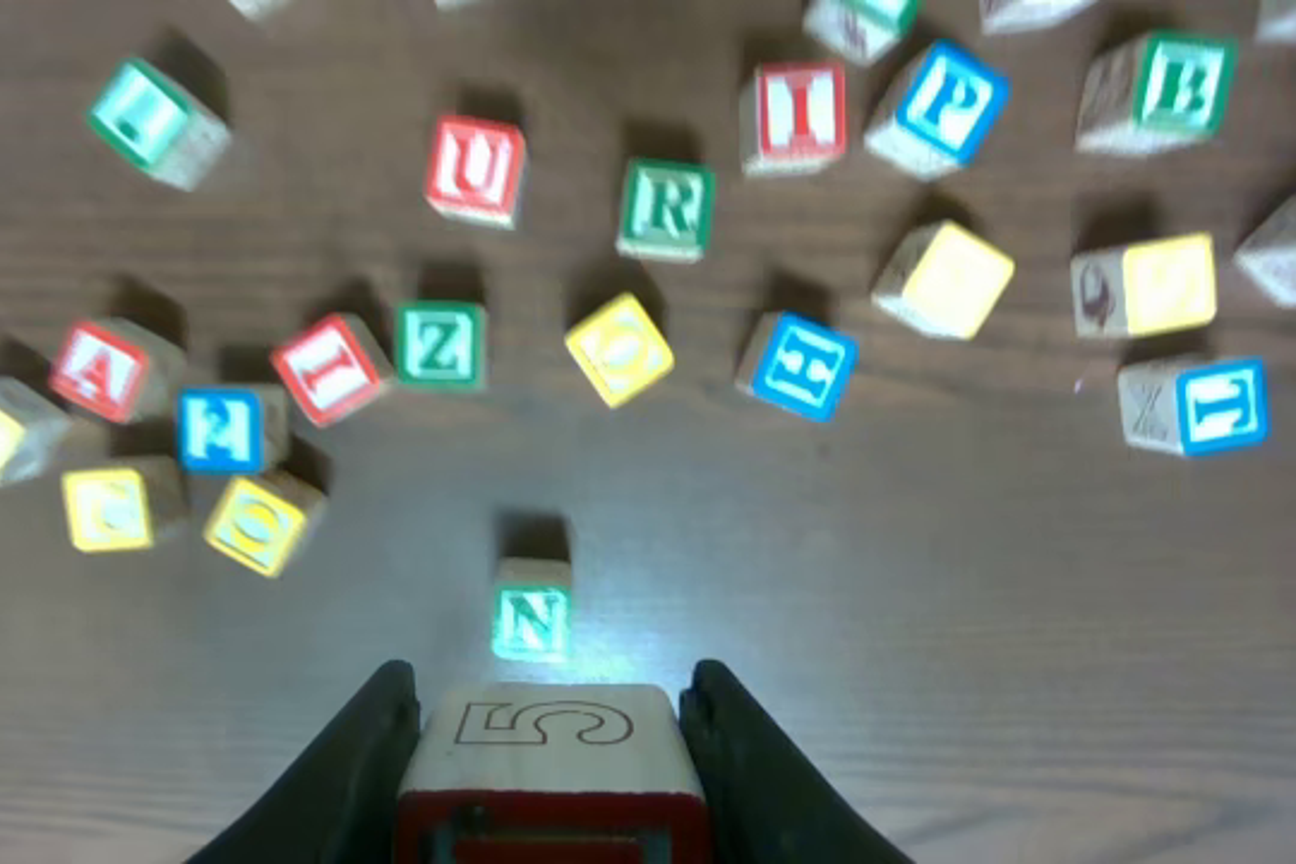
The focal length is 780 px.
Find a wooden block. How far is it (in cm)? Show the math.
Pixel: (946, 277)
Edges: (895, 252), (989, 310)
Apparent span = √((989 - 895)² + (310 - 252)²) = 110 px
Real span ≈ 3.9 cm
Depth = focal length × real span / apparent span = 780 × 3.9 / 110 = 27.7 cm
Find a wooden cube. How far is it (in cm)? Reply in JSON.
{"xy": [1160, 82], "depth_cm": 26.2}
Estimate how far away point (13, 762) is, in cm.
34.3
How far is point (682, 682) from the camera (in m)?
0.329
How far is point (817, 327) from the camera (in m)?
0.277
